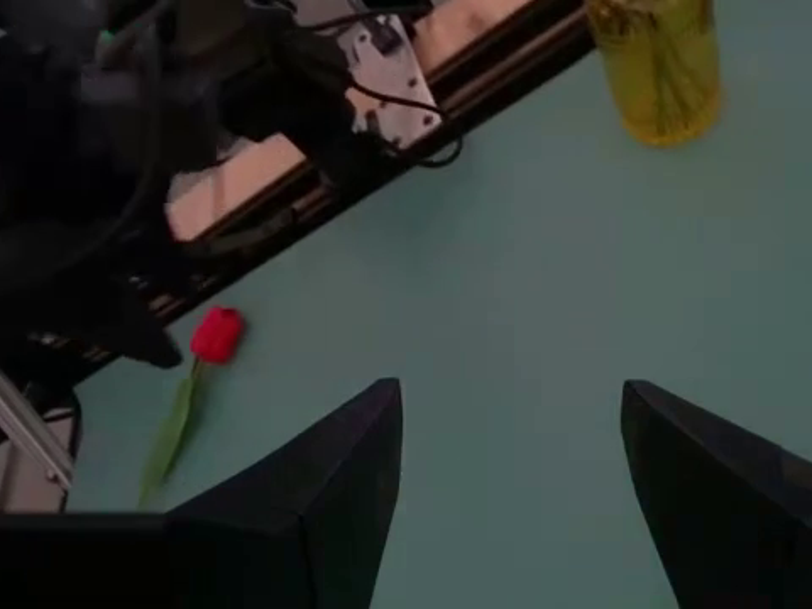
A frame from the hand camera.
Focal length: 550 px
Operator: Horizontal alignment with the leaf at (173, 432) requires moving which way, left or right?
Robot: left
Operator: Shift needed to aim at the yellow vase at (653, 34), excluding any forward motion? Measure in cm.
Robot: 8.6 to the right, 8.9 up
Operator: How far forward along the gripper's pointing direction does the leaf at (173, 432) sit relative to the gripper's fingertips? Measure in cm. Digits only.
Robot: 27.4
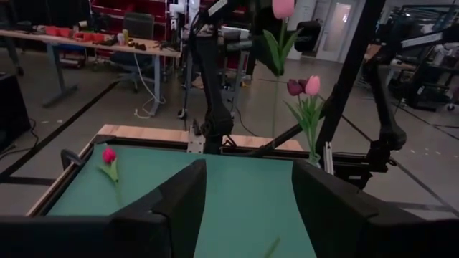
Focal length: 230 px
Operator: Horizontal alignment with the green leaf at (273, 45) requires moving which way, left or right?
Robot: right
Operator: How far forward along the gripper's pointing direction does the green leaf at (273, 45) sit relative to the gripper's fingertips? Measure in cm. Digits only.
Robot: 36.3
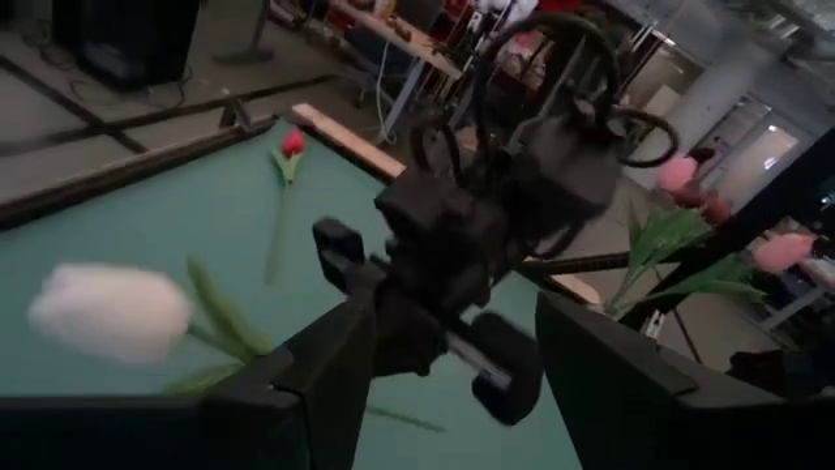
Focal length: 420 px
Operator: Horizontal alignment with the green leaf at (236, 332) requires moving which way, left or right?
Robot: left
Operator: How far forward along the gripper's pointing direction does the green leaf at (236, 332) sit relative to the gripper's fingertips? Measure in cm. Digits only.
Robot: 25.7
